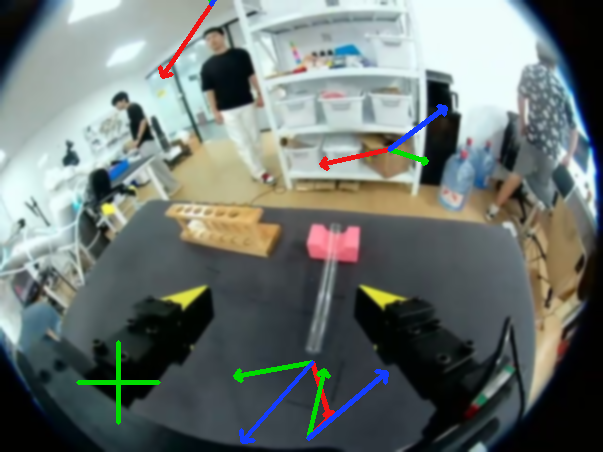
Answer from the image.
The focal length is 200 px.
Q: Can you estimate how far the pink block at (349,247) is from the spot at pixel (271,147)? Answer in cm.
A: 274
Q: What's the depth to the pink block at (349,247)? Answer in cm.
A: 28
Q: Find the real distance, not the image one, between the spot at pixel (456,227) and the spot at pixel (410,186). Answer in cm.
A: 145
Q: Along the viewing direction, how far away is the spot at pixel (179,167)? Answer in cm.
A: 318
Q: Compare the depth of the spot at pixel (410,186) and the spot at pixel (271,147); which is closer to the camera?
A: spot at pixel (410,186)
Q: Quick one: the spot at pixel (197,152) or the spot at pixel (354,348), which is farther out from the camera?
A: spot at pixel (197,152)
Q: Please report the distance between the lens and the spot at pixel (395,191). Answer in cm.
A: 150
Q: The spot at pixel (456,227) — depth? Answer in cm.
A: 29
